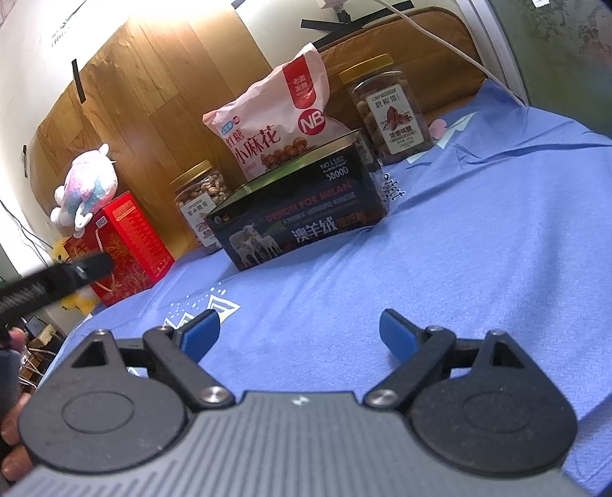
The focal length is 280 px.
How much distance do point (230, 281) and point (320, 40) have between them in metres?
0.441

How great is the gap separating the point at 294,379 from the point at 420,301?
9.6cm

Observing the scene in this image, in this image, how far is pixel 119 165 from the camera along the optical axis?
55.1cm

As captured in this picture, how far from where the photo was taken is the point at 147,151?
1.755ft

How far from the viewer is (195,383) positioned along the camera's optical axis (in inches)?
2.38

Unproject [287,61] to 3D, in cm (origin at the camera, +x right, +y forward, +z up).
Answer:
(-2.0, 44.5, 33.8)

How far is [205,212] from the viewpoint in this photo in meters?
0.487

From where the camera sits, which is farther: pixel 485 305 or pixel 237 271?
pixel 237 271

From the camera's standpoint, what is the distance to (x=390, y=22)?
378 mm

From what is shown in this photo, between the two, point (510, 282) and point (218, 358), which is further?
point (218, 358)

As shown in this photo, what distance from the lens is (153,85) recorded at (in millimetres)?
460

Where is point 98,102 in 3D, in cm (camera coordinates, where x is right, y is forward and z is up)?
(-45.9, 47.7, 33.0)

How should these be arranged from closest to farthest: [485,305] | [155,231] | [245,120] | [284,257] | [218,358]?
[485,305] → [218,358] → [284,257] → [245,120] → [155,231]

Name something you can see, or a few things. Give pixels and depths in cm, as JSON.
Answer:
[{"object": "pink snack bag", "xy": [275, 119], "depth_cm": 42.9}, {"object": "red gift box", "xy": [122, 249], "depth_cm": 50.1}, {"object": "plush toy", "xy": [86, 184], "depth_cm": 43.7}, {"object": "nut jar", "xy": [199, 199], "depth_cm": 47.8}, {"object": "dark box", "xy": [302, 214], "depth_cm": 30.0}]

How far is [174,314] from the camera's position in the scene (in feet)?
1.137

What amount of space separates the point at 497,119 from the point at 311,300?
375mm

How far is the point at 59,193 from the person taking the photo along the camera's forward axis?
49.9 centimetres

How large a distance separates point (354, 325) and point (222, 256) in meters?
0.325
